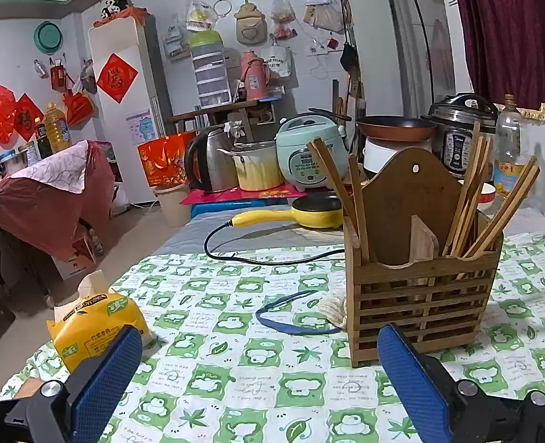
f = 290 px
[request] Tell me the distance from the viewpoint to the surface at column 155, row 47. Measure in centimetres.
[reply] Roughly 207.3 centimetres.
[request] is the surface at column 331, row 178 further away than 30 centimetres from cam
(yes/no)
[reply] No.
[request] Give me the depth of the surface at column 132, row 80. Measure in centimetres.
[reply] Roughly 196.7 centimetres.
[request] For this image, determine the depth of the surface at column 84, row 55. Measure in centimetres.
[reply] Roughly 211.9 centimetres.
